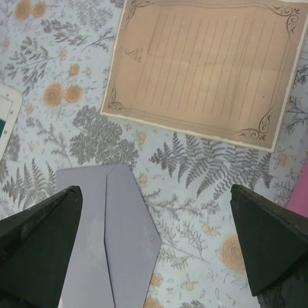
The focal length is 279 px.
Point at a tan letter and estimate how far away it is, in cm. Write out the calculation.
Position in the image: (206, 67)
Edge pixels: (116, 37), (294, 77)
Span in pixels = √((294 − 116)² + (77 − 37)²) = 182 px
Real span ≈ 24.9 cm
Distance = focal length × real span ÷ span in pixels = 279 × 24.9 ÷ 182 = 38.2 cm
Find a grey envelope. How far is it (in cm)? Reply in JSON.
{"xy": [107, 237], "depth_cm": 39.9}
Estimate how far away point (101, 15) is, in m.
0.43
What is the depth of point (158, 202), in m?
0.37
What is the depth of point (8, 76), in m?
0.50
